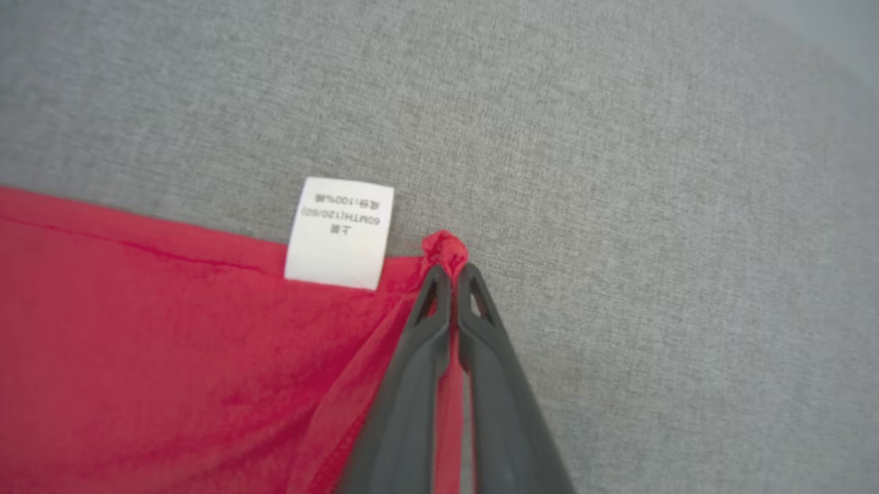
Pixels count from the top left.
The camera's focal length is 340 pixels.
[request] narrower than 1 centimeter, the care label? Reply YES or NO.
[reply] NO
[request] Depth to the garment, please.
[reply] 9.0 centimeters
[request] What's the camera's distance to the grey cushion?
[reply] 13.6 centimeters
